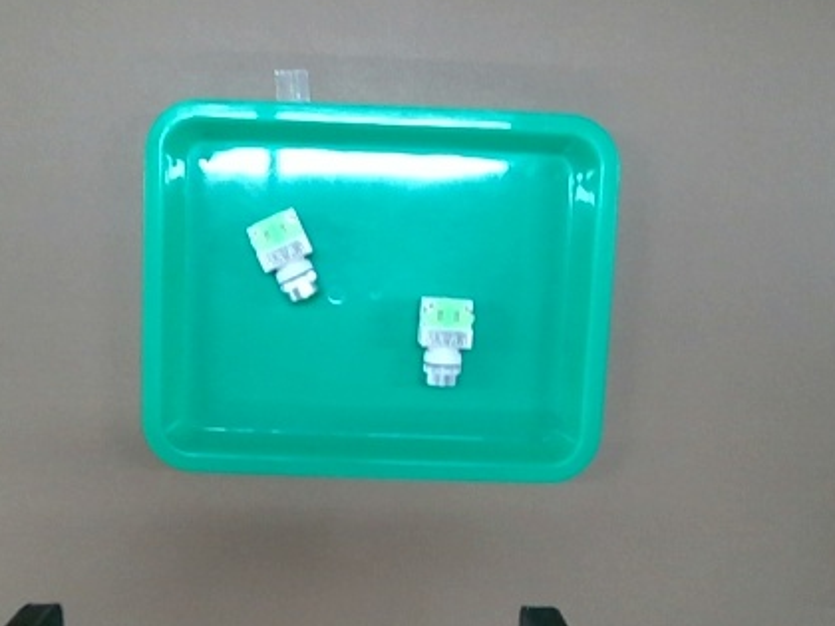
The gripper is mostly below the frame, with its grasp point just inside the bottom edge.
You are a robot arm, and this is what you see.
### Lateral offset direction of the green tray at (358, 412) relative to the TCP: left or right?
Right

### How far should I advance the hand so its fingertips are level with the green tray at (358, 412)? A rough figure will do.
42 cm

